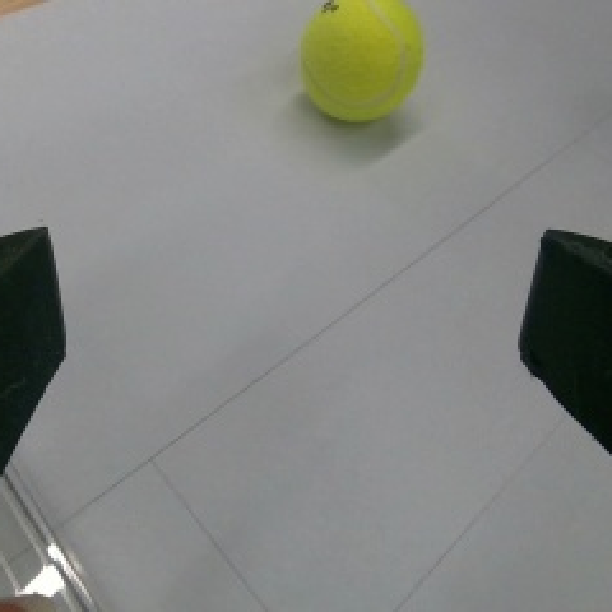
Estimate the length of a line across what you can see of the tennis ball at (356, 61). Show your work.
True size ≈ 6.1 cm
Edges: (302, 61), (422, 61)
Size in the image = 422 - 302 = 120 px
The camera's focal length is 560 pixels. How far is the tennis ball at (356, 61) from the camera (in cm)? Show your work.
Distance = focal length · true size / size in the image = 560 · 6.1 / 120 = 28.5 cm
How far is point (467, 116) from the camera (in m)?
0.335
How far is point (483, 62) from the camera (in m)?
0.371
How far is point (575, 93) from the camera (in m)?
0.360
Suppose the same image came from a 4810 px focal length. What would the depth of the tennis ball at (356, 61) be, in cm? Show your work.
Distance = focal length · true size / size in the image = 4810 · 6.1 / 120 = 244.5 cm
